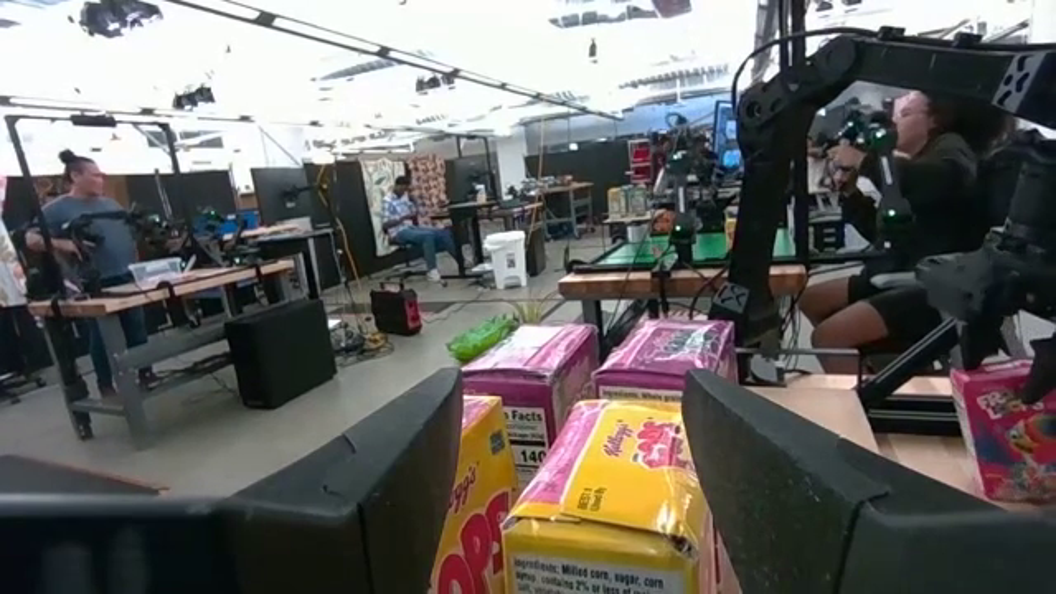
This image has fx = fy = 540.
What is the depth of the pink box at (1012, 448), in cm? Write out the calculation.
Actual size ≈ 12.4 cm
Opposite edges: (999, 363), (1020, 500)
Apparent size = √((1020 - 999)² + (500 - 363)²) = 139 px
Depth = focal length · actual size / apparent size = 540 · 12.4 / 139 = 48.2 cm
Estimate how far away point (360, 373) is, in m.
4.00
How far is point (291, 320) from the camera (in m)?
3.62
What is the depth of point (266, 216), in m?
4.60
